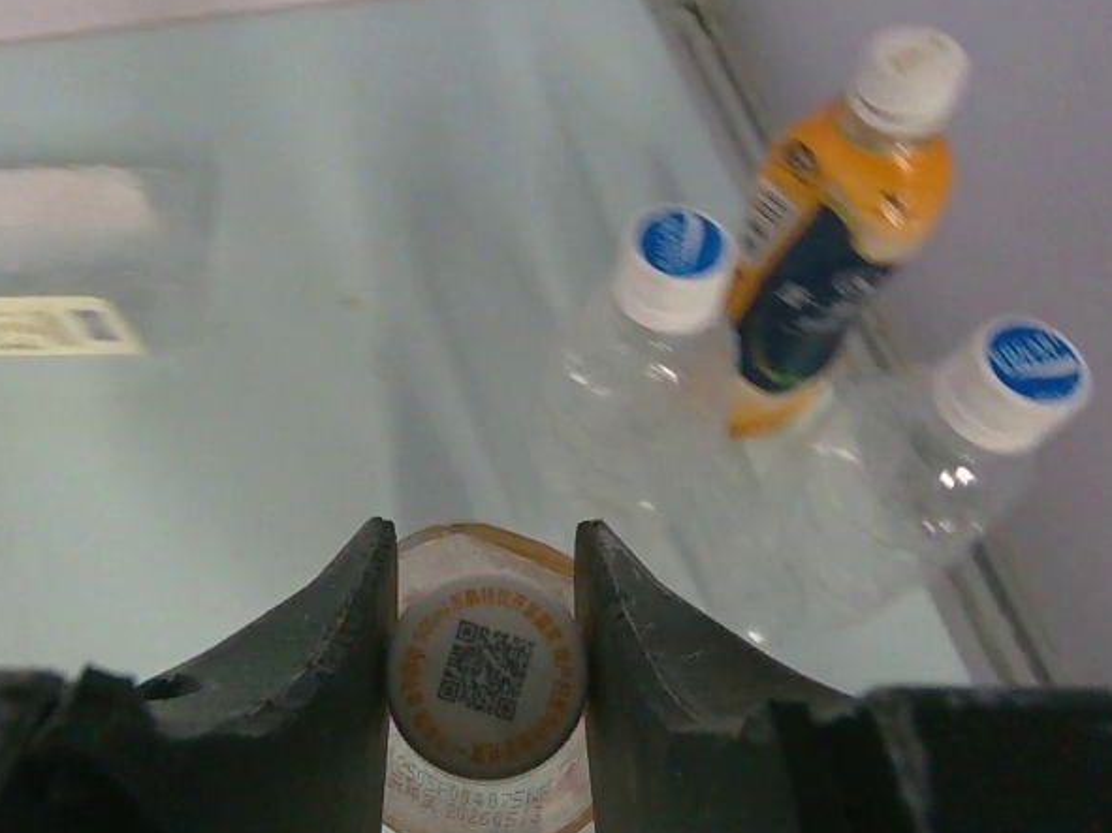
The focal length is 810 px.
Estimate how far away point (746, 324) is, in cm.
35.8
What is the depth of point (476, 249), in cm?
48.7
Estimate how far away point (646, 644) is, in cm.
8.9
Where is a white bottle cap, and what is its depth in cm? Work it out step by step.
Position in the image: (488, 653)
Opposite edges: (486, 574), (486, 779)
Span in the image = 779 − 574 = 205 px
Actual span ≈ 2.9 cm
Depth = focal length × actual span / span in the image = 810 × 2.9 / 205 = 11.5 cm
